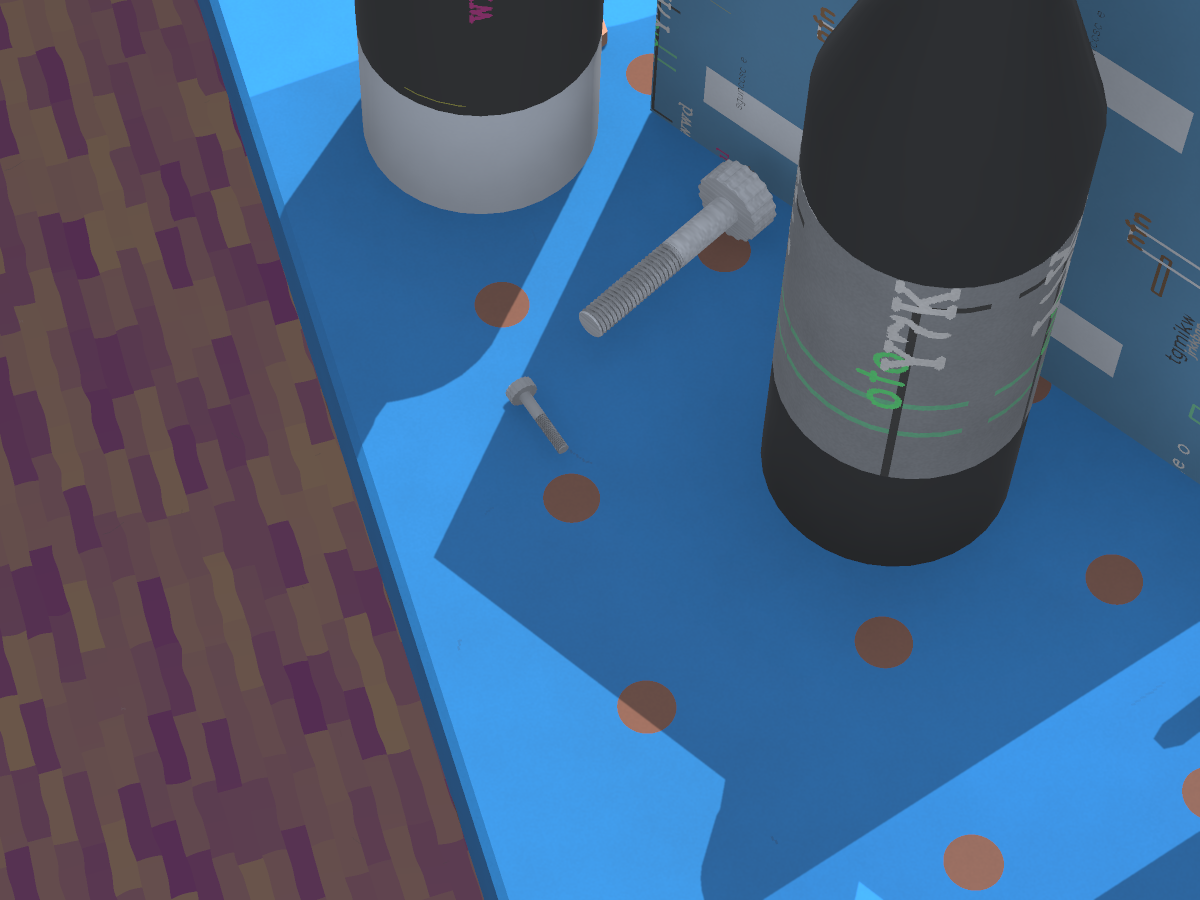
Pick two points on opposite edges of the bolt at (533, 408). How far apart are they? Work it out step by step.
Physical size ≈ 2.1 cm
Opposite edges: (514, 381), (564, 451)
Size in pixels = √((564 − 514)² + (451 − 381)²) = 86 px
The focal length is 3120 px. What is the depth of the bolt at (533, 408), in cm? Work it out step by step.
Depth = focal length × physical size ÷ size in pixels = 3120 × 2.1 ÷ 86 = 76.2 cm
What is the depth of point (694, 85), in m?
0.77
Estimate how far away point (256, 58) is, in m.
0.80
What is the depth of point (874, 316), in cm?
64.6
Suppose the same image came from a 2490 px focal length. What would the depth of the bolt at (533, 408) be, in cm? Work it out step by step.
Depth = focal length × physical size ÷ size in pixels = 2490 × 2.1 ÷ 86 = 60.8 cm
